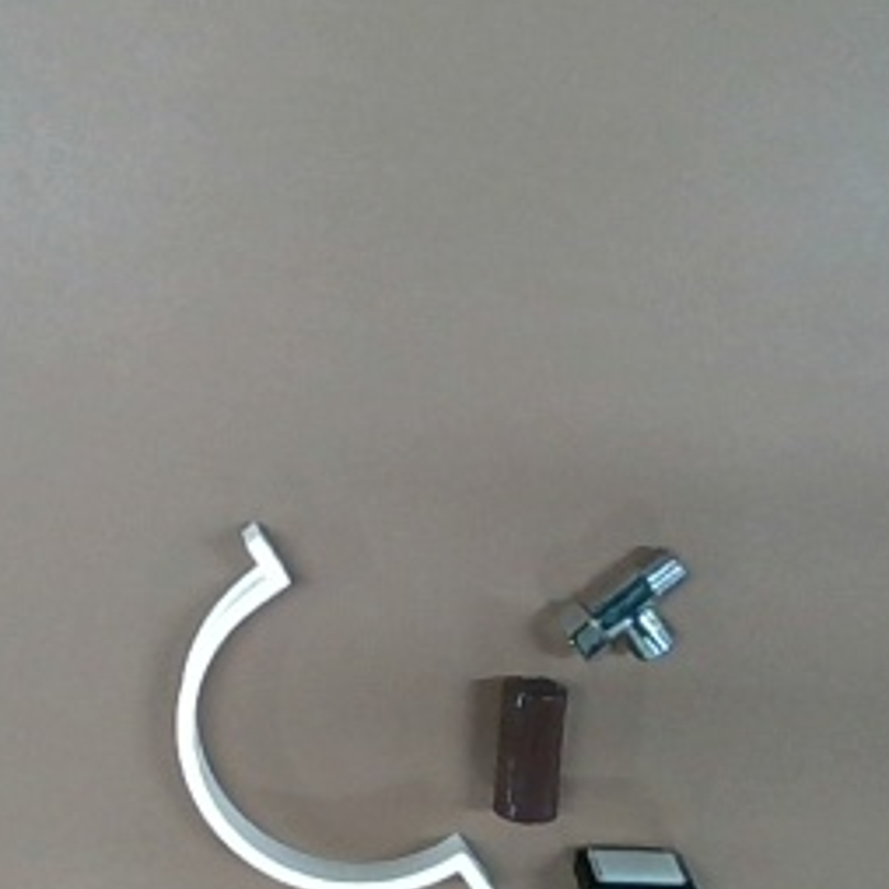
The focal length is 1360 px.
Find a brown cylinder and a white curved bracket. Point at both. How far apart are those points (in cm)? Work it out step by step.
Brown cylinder: at (530, 719), depth ≈ 59.7 cm
White curved bracket: at (306, 873), depth ≈ 61.7 cm
Offset across the image ≈ 12.2 cm
Depth offset = 61.7 − 59.7 = 2.0 cm
Straight-line distance = √(offset across the image² + depth offset²) = √(12.2² + 2.0²) = 12.4 cm
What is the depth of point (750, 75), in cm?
56.5
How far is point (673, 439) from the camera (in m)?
0.598
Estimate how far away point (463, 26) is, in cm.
56.0
